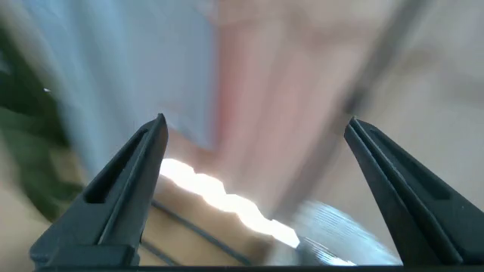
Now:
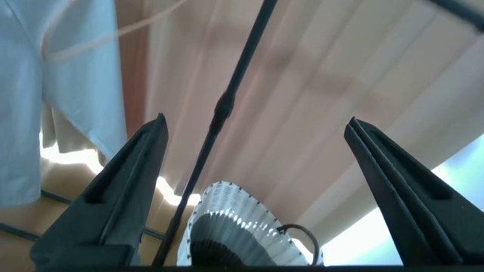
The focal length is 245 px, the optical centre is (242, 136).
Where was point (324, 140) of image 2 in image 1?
[457, 169]
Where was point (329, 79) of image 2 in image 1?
[472, 88]
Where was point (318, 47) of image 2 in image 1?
[459, 46]
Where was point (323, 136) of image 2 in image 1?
[456, 164]
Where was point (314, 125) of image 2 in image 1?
[444, 148]
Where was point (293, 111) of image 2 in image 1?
[413, 129]
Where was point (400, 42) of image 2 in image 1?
out of view
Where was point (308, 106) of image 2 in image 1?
[437, 123]
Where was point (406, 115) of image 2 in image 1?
out of view
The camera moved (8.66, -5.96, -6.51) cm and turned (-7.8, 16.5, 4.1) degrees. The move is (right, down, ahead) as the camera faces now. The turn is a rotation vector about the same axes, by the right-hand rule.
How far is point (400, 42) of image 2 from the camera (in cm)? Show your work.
Match in image 1: out of view, so can't triangulate
Estimated depth ≈ 66.0 cm
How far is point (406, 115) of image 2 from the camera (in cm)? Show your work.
Match in image 1: out of view, so can't triangulate
Estimated depth ≈ 78.6 cm
